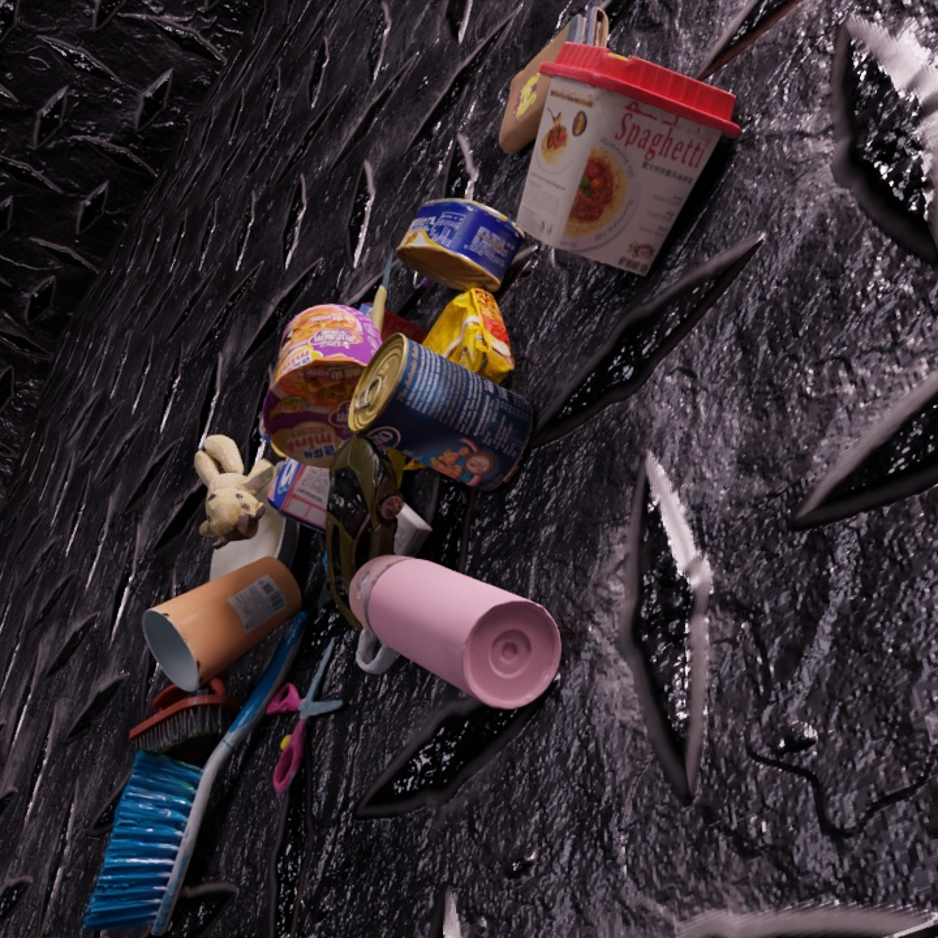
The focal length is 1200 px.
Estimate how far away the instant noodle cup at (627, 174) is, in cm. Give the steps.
Edges: (539, 69), (739, 134)
Actual size ~ 13.9 cm
Apparent size = sqrt((739 - 539)**2 + (134 - 69)**2) = 210 px
Distance from the camera = focal length * actual size / apparent size = 1200 * 13.9 / 210 = 79.4 cm
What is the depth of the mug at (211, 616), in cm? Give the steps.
Edges: (154, 658), (299, 591)
Actual size ~ 13.7 cm
Apparent size = sqrt((299 - 154)**2 + (658 - 591)**2) = 160 px
Distance from the camera = focal length * actual size / apparent size = 1200 * 13.7 / 160 = 102.8 cm
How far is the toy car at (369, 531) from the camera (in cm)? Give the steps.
Edges: (370, 440), (356, 627)
Actual size ~ 13.9 cm
Apparent size = sqrt((370 - 356)**2 + (627 - 440)**2) = 188 px
Distance from the camera = focal length * actual size / apparent size = 1200 * 13.9 / 188 = 88.7 cm
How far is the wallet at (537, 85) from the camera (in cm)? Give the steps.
Edges: (602, 7), (498, 145)
Actual size ~ 14.8 cm
Apparent size = sqrt((602 - 498)**2 + (145 - 7)**2) = 173 px
Distance from the camera = focal length * actual size / apparent size = 1200 * 14.8 / 173 = 102.7 cm
